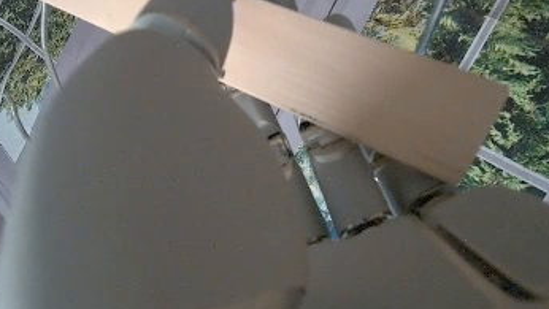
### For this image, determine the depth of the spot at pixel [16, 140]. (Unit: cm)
The camera is 66.3 centimetres from the spot at pixel [16, 140].

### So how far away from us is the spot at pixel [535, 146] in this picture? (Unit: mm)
Around 366 millimetres.

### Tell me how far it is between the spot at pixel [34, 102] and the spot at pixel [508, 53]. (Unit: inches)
roughly 29.8 inches

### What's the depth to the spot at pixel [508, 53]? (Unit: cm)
It's 38.2 centimetres away.

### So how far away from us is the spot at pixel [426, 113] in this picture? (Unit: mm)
Estimated at 117 millimetres.

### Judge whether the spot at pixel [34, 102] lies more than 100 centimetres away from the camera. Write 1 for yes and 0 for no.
0

